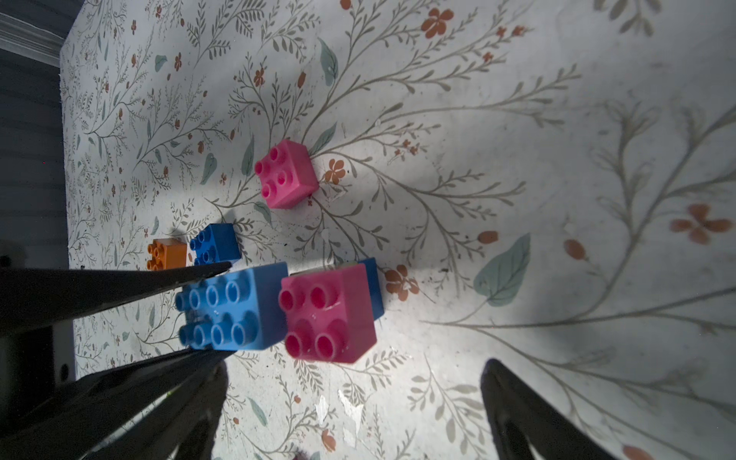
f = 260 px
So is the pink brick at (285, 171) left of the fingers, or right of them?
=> The pink brick at (285, 171) lies to the gripper's left.
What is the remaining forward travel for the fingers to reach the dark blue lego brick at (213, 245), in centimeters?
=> Counting only the direction the gripper points, the dark blue lego brick at (213, 245) is ahead of the jaw tips by 11.6 cm.
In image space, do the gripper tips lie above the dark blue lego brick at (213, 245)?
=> No.
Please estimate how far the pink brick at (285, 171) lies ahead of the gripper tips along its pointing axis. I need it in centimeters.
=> Only counting the approach direction, the pink brick at (285, 171) is forward of the fingertip plane by 9.1 cm.
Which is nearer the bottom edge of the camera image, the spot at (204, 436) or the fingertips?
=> The spot at (204, 436) is closer to the bottom edge than the fingertips.
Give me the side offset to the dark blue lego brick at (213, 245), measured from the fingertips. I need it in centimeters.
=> The horizontal offset in the image from the tool tip to the dark blue lego brick at (213, 245) is 11.8 cm to the left.
